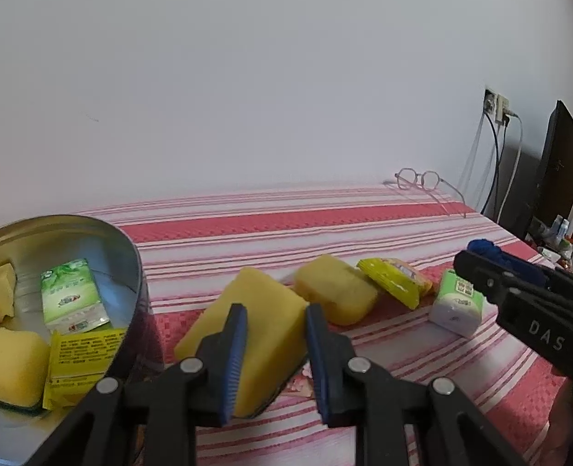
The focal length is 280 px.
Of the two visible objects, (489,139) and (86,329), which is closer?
(86,329)

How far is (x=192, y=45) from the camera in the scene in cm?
32.7

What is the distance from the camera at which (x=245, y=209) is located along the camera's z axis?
401mm

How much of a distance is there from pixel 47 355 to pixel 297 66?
1.577 feet

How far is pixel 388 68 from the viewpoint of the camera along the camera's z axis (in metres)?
0.46

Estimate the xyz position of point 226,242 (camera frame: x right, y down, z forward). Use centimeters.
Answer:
(-6.9, 1.1, 31.8)

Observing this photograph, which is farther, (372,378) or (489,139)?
(489,139)

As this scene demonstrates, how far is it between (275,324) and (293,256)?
19.0 cm

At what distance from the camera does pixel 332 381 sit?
73 millimetres

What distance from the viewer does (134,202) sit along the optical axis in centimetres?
39.8

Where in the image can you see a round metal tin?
(132, 258)

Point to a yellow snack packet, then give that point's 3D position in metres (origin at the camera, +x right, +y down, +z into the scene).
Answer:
(394,281), at (0.091, 0.040, 0.222)

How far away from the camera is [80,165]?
0.34 meters

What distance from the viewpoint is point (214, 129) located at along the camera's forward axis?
407 millimetres

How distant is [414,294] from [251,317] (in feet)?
0.49

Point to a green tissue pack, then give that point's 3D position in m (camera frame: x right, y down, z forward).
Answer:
[458,304], at (0.152, 0.061, 0.208)

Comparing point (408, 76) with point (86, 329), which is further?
point (408, 76)

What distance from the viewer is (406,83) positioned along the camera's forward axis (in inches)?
19.37

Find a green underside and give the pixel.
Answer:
(273,400)

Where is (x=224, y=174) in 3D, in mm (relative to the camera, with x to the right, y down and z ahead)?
(-102, -97, 452)

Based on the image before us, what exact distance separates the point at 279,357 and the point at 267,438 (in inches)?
2.74
